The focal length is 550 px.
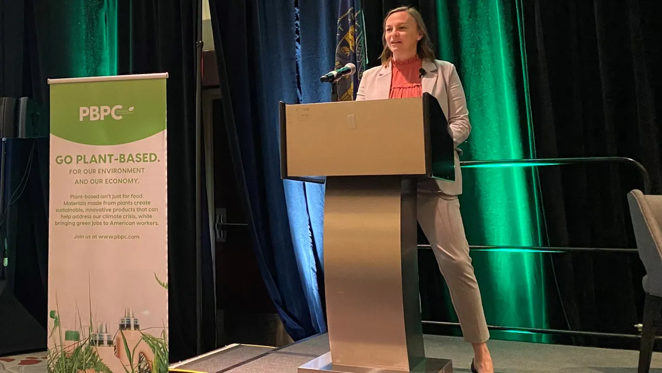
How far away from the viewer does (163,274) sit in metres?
2.01

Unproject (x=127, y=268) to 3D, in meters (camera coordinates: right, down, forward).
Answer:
(-0.76, 0.30, 2.03)

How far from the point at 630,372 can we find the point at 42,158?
3322mm

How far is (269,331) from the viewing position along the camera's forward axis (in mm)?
3311

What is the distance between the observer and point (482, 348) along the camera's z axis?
1.82 m

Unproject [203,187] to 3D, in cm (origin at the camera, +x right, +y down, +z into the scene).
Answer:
(-73, 0, 313)

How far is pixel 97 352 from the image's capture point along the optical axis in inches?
78.7

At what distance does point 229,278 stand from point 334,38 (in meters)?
1.61

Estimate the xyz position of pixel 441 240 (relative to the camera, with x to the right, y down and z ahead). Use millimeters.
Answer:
(364, 176, 1807)

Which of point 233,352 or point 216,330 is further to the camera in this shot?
point 216,330

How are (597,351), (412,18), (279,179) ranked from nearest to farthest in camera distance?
(412,18), (597,351), (279,179)

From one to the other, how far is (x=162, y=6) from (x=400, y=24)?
6.33 ft

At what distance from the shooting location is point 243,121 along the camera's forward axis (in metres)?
3.15

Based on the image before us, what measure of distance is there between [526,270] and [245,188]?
1.52m

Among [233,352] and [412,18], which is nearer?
[412,18]

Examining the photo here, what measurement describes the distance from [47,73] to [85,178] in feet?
5.77

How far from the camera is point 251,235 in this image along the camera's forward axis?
3043 millimetres

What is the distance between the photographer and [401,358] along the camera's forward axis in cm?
153

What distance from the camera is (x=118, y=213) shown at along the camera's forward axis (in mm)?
2059

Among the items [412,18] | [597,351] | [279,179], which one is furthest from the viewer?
[279,179]

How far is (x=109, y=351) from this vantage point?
1.99 m

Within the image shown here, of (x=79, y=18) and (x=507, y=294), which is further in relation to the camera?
(x=79, y=18)

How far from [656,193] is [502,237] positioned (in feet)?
2.22
